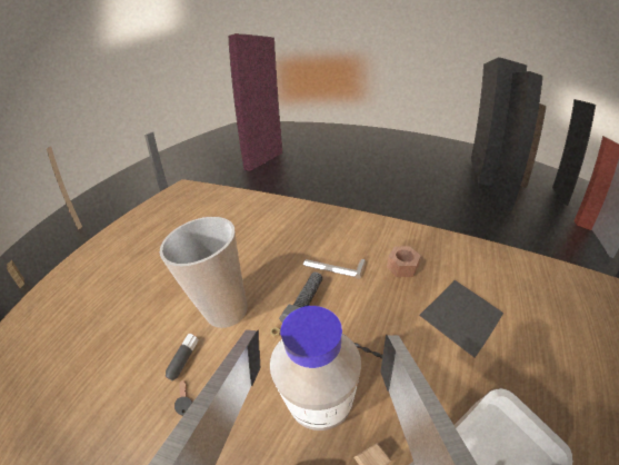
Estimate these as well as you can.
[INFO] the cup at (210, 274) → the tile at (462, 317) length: 27 cm
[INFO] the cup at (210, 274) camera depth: 20 cm
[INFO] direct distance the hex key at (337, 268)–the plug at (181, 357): 21 cm
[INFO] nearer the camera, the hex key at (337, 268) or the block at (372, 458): the block
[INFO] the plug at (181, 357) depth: 21 cm
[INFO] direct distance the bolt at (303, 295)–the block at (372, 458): 18 cm
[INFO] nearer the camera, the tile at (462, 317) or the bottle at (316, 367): the bottle
